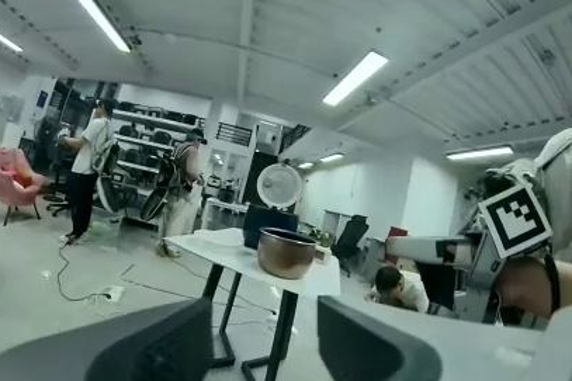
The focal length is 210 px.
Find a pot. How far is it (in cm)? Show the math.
Position in the image: (286, 252)
Edge pixels: (257, 247), (313, 261)
Apparent size = √((313 − 257)² + (261 − 247)²) = 58 px
Physical size ≈ 20.0 cm
Depth = focal length × physical size / apparent size = 210 × 20.0 / 58 = 72.4 cm
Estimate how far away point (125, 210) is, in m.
3.117
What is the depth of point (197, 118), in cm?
336.7
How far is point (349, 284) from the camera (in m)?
2.930
